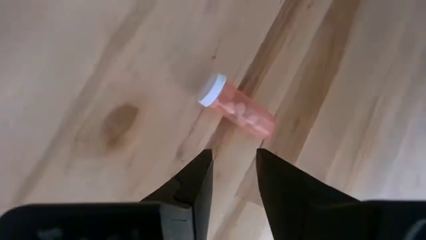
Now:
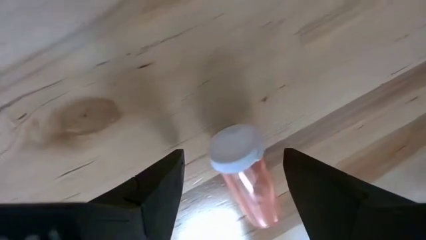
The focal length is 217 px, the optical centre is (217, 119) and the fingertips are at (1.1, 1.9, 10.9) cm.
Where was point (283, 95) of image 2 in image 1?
[223, 48]
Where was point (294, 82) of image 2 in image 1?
[224, 37]
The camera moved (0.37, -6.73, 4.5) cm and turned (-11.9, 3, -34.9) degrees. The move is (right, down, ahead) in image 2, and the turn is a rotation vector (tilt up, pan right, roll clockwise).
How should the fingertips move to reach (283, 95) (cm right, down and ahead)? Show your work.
In image 1: (223, 48)
Lens distortion: small
With the camera's turn undone = (223, 48) rotated by (11.9, -3, 34.9) degrees = (269, 12)
Disparity in y = 12 - 95 = -83 px
Pixels from centre = 12 - 119 = -107 px
Depth = (focal length · move down - pixels from centre · move ahead) / disparity = (217 · (-6.73) - (-107) · 4.5) / (-83) = (-1460.41 - (-481.5)) / (-83) = -978.91 / (-83) = 11.8 cm
Right of the camera = (x - centre x) · depth / focal length = (283 - 217) · 11.8 / 217 = 3.6 cm
Down from the camera = (y - centre y) · depth / focal length = (95 - 119) · 11.8 / 217 = -1.3 cm
Offset = (right, down, depth) - fingertips = (3.6, -1.3, 11.8) - (1.1, 1.9, 10.9) = (2.5, -3.2, 0.9) cm
Would closing now pinch that exact spot? no
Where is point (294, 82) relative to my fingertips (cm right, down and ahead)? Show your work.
In image 1: (224, 37)
Lens distortion: small
With the camera's turn undone = (224, 37) rotated by (11.9, -3, 34.9) degrees = (278, 2)
Disparity in y = 2 - 82 = -80 px
Pixels from centre = 2 - 119 = -117 px
Depth = (focal length · move down - pixels from centre · move ahead) / disparity = (217 · (-6.73) - (-117) · 4.5) / (-80) = (-1460.41 - (-526.5)) / (-80) = -933.91 / (-80) = 11.7 cm
Right of the camera = (x - centre x) · depth / focal length = (294 - 217) · 11.7 / 217 = 4.2 cm
Down from the camera = (y - centre y) · depth / focal length = (82 - 119) · 11.7 / 217 = -2.0 cm
Offset = (right, down, depth) - fingertips = (4.2, -2.0, 11.7) - (1.1, 1.9, 10.9) = (3.1, -3.9, 0.8) cm
Would closing now pinch that exact spot? no
